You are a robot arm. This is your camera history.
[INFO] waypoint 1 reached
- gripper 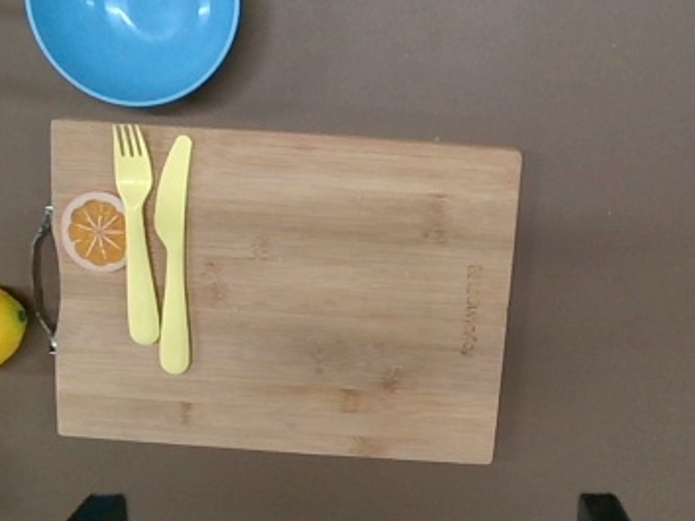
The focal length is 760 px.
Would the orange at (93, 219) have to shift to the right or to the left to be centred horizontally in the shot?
Right.
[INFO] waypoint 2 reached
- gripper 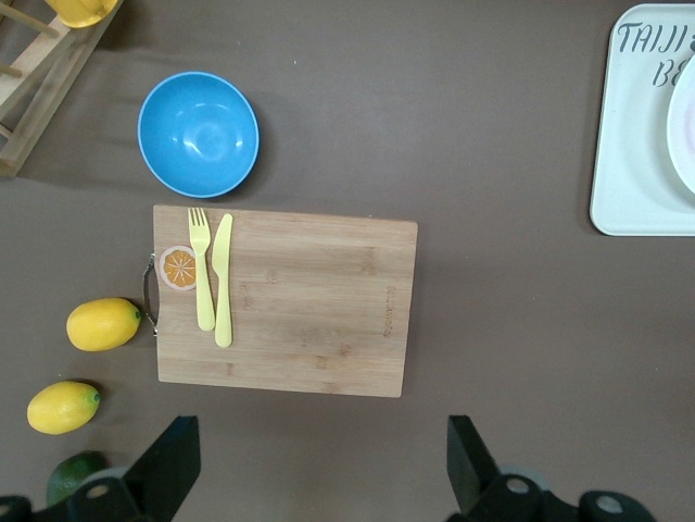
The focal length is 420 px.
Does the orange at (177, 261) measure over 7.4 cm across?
No.
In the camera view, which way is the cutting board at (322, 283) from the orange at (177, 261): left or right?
Right.
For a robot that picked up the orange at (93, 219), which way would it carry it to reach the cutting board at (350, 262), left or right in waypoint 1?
Right.
